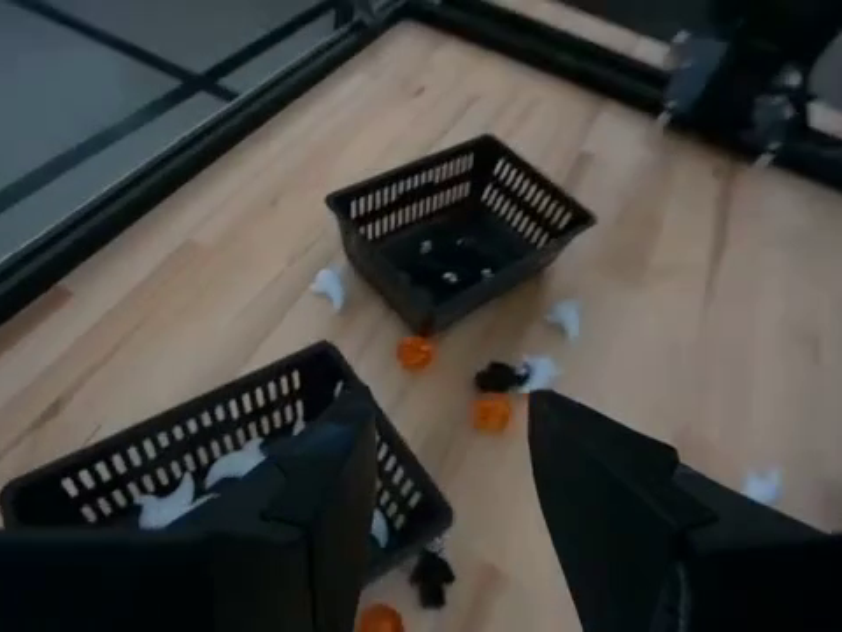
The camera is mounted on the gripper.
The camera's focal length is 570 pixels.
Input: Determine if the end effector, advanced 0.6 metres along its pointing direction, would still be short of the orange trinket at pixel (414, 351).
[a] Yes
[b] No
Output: [b]
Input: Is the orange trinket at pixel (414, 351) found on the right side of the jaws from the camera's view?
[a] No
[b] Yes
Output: [a]
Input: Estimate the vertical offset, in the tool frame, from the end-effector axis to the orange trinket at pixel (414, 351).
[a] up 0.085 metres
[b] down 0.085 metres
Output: [b]
